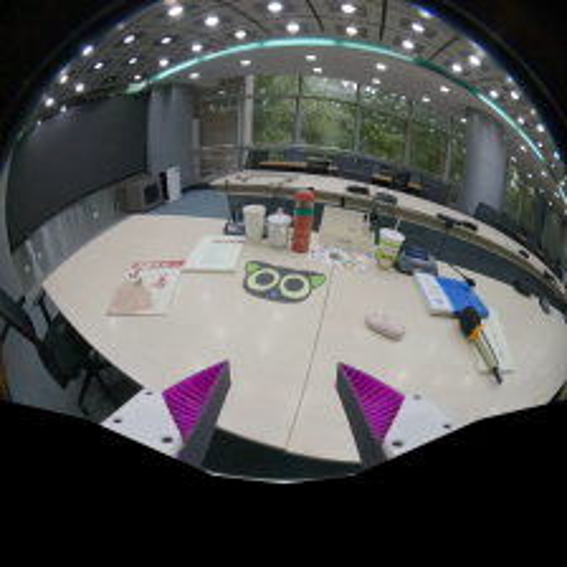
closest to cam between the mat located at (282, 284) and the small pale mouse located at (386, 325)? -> The small pale mouse is in front.
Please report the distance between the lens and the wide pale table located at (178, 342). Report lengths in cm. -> Its depth is about 44.2 centimeters.
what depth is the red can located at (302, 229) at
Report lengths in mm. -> It's about 745 millimeters away.
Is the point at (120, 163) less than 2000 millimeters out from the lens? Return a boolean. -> false
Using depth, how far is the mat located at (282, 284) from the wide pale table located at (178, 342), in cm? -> Straight line: 32.6 centimeters.
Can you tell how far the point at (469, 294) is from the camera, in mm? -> 592 millimeters from the camera.
